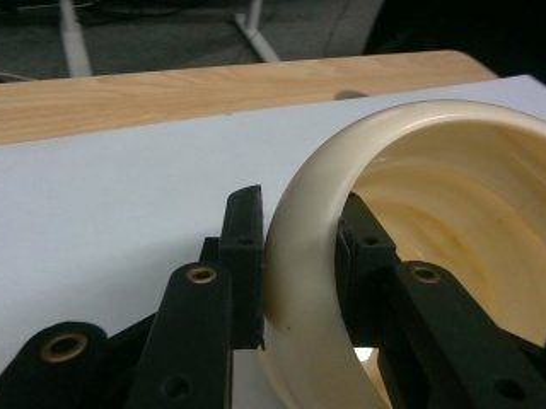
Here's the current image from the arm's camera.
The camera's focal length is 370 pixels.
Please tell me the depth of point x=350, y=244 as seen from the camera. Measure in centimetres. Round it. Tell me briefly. 8 centimetres or so.
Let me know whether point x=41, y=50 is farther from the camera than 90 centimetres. yes
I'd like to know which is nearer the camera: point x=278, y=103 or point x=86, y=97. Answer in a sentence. Point x=86, y=97 is in front.
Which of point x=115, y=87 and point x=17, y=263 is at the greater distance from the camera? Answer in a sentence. Point x=115, y=87 sits farther back.
